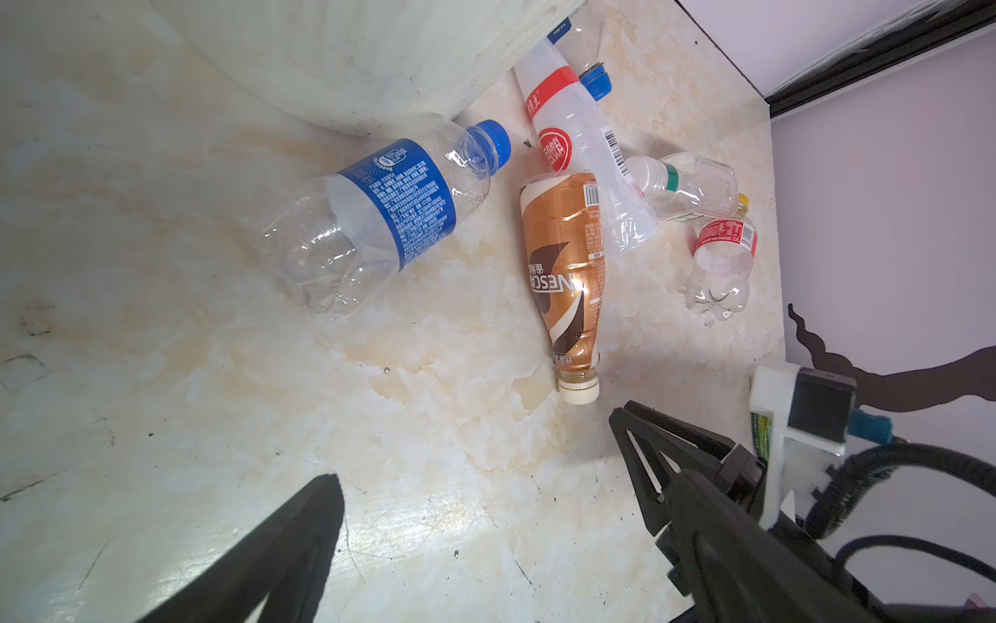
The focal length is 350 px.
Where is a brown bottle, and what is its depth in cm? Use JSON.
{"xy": [558, 200], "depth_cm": 24.0}
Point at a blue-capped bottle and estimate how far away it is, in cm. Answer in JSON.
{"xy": [368, 217], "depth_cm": 16.0}
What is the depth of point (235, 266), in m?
0.178
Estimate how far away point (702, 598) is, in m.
0.082
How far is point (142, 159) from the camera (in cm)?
16.1
